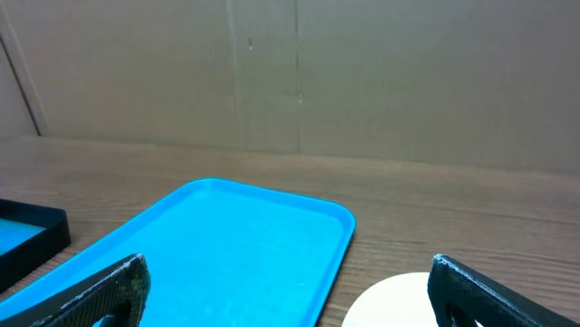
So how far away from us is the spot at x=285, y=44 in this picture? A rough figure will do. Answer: 563 mm
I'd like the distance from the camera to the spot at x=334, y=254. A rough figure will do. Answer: 352 mm
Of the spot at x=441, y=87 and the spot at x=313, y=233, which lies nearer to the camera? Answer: The spot at x=313, y=233
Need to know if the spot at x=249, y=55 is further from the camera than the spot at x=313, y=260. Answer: Yes
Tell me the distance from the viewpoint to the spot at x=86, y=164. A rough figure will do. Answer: 655 mm
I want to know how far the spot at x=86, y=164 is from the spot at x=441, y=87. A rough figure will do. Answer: 747 mm
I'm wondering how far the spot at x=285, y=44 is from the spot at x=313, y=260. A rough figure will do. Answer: 405 mm
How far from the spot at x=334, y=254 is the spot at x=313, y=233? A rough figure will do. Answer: 48 mm
